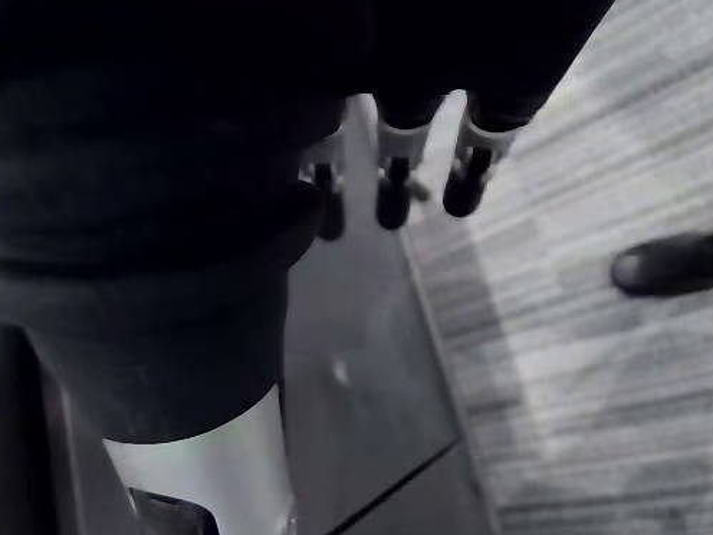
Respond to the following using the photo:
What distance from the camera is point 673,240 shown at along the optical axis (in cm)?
49.0

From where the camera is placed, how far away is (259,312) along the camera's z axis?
6.6cm

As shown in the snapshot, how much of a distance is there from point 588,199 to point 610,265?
3.43 inches

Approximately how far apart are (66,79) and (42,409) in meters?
0.144

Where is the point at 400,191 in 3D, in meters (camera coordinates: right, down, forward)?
(0.017, -0.030, 0.170)

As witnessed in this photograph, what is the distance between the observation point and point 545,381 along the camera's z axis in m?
0.570

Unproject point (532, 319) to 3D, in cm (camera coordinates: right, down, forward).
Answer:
(23.7, 7.0, 58.2)

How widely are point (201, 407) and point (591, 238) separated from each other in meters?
0.576

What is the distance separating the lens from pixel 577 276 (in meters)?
0.552

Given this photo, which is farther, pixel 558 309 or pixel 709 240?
pixel 558 309

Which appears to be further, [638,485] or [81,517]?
[638,485]

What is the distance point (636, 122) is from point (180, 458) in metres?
0.612

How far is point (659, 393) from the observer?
49.8 cm

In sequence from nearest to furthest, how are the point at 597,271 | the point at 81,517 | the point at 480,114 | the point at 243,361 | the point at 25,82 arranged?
the point at 25,82
the point at 243,361
the point at 480,114
the point at 81,517
the point at 597,271

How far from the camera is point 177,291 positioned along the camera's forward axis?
0.177ft

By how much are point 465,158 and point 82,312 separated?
127mm

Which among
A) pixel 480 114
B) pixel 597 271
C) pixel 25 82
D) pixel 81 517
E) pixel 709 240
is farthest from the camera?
pixel 597 271

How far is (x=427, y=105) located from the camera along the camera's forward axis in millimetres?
106

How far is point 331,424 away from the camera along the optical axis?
262mm

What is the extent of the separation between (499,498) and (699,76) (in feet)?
1.898

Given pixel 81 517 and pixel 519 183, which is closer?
pixel 81 517

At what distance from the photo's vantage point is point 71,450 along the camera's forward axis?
14.9 centimetres

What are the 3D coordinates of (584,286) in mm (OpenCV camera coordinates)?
(289, 24, 547)
